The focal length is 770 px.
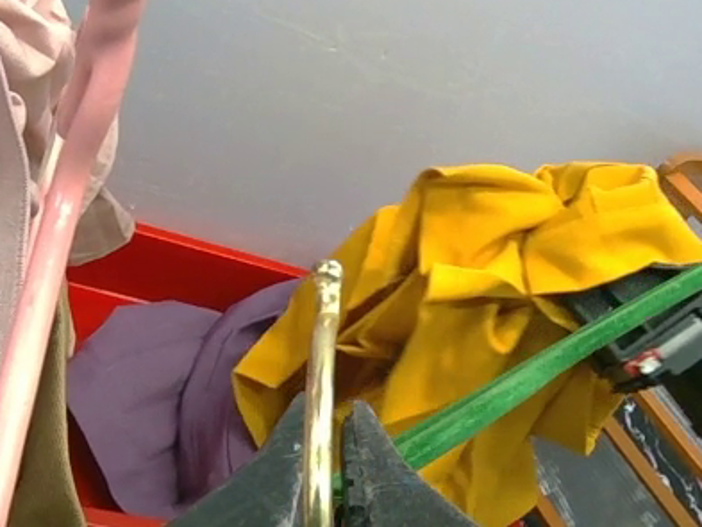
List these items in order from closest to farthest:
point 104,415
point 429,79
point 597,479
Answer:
point 104,415 → point 429,79 → point 597,479

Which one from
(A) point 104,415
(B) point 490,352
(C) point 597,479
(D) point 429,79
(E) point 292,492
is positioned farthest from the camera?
(C) point 597,479

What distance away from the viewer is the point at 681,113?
692mm

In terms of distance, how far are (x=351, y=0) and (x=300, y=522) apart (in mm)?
545

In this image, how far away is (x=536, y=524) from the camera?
70.4 cm

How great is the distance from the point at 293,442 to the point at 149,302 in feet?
1.95

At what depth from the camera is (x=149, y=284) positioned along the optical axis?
2.236 ft

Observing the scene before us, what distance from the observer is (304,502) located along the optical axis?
9.4cm

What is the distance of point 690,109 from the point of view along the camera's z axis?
69.0 centimetres

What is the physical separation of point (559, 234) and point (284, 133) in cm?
29.0

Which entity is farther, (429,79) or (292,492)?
(429,79)

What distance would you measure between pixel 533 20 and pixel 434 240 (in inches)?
10.41

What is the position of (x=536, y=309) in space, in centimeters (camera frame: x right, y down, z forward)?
(10.4, 2.7, 43.4)

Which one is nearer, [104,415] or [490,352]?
[490,352]

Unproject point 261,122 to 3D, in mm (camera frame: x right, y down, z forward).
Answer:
(-73, -113, 637)

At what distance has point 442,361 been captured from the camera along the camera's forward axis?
44.0cm

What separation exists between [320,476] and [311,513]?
0.43 inches

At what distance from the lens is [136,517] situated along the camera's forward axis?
0.49 meters

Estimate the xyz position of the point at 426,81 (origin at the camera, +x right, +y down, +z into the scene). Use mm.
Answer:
(60, -146, 635)

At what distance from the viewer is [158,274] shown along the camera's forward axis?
678 mm

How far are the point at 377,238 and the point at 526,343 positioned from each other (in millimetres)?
107

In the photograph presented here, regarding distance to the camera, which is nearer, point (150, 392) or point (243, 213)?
point (150, 392)

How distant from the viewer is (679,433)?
0.81 meters
